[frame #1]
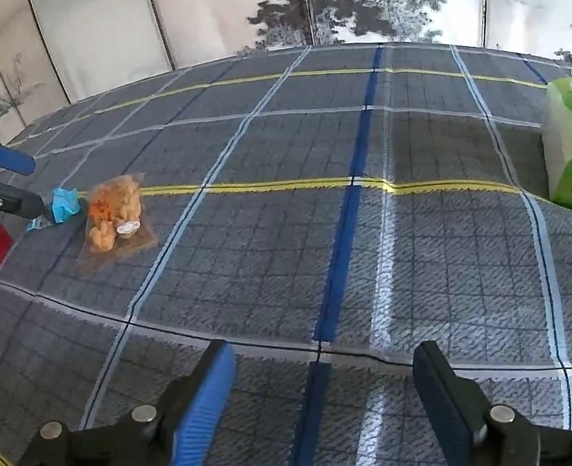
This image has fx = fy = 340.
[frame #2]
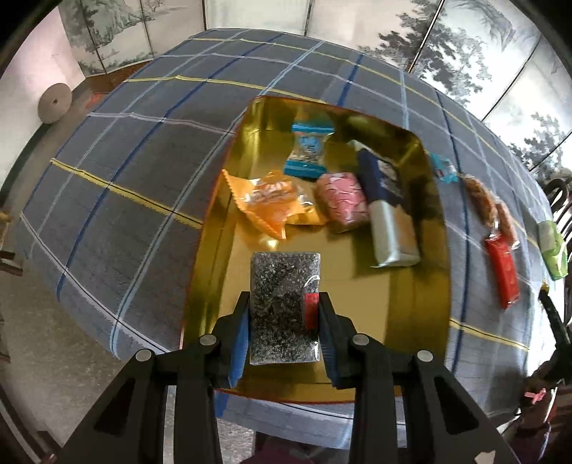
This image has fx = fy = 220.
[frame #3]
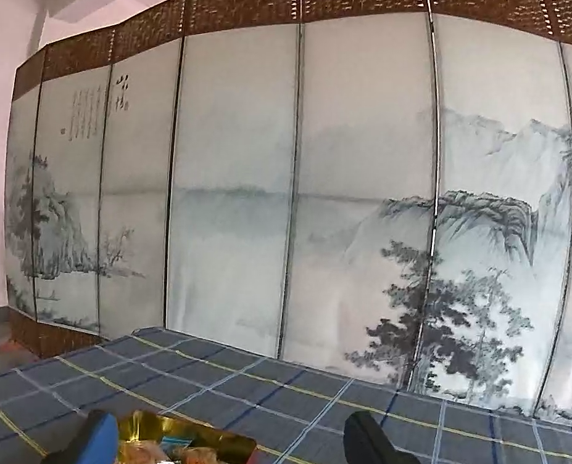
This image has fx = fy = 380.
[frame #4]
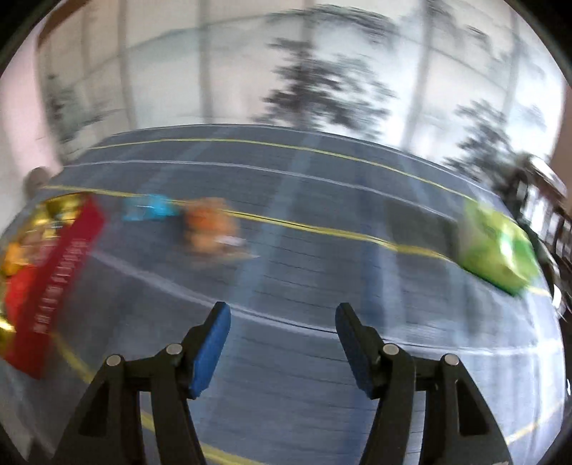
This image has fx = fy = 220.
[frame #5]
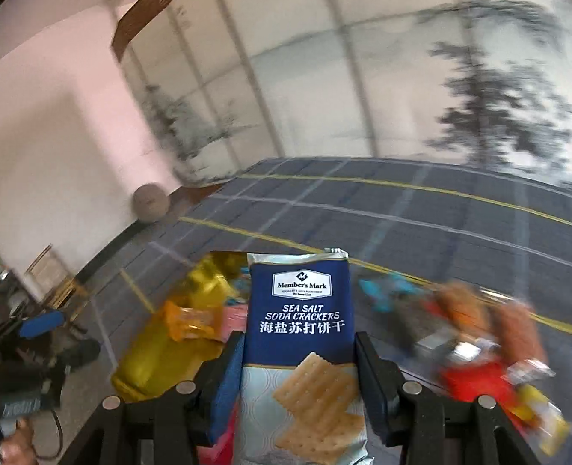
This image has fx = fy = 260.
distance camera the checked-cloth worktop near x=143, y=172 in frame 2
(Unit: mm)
Approx. 190 mm
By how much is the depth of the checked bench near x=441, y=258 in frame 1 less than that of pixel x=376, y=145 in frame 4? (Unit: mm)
292 mm
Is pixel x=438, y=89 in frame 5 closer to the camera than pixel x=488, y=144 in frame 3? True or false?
True
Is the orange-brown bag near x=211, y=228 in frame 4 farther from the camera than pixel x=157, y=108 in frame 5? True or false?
False
